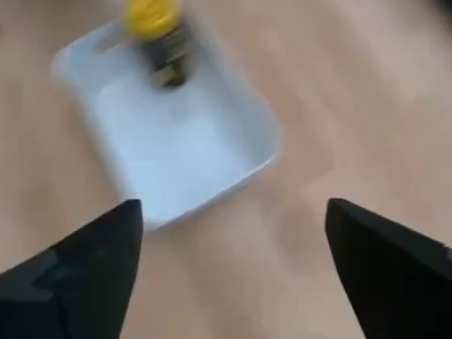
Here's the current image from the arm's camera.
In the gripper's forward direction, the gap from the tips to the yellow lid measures two hundred forty-four millimetres.
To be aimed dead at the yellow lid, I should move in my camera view up.
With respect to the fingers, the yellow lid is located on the left.
